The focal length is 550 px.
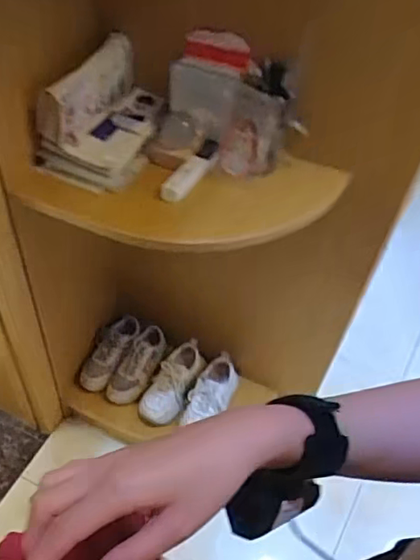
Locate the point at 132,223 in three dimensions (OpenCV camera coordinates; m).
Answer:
(-0.135, -0.086, 0.942)

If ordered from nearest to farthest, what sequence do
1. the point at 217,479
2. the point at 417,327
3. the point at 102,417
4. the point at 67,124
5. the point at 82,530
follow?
the point at 82,530 → the point at 217,479 → the point at 67,124 → the point at 102,417 → the point at 417,327

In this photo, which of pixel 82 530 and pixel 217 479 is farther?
pixel 217 479

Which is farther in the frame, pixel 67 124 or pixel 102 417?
pixel 102 417

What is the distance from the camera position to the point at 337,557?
27.10 inches

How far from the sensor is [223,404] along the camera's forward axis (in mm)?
1342

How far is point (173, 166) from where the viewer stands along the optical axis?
97.7 cm

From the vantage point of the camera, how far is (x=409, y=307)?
1.871 meters

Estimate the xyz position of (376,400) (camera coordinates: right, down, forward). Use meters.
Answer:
(0.113, 0.087, 0.397)

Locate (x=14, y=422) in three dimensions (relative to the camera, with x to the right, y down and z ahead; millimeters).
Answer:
(-539, 391, 1407)

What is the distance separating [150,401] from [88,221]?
56.2cm

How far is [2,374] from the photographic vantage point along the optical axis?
52.78 inches

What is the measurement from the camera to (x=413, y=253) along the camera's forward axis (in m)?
1.894

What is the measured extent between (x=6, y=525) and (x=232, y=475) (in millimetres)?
1129

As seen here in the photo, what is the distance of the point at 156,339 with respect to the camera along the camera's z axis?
141.3 cm

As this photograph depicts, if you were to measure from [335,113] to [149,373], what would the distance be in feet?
2.378

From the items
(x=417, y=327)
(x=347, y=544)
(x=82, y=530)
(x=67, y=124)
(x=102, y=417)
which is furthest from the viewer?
(x=417, y=327)

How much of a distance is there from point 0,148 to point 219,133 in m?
0.364

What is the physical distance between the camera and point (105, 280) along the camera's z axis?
129.5 centimetres

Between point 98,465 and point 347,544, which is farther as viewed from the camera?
point 347,544

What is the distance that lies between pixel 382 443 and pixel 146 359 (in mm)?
1070

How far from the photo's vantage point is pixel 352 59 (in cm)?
94.9

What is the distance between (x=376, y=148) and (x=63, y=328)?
759 mm
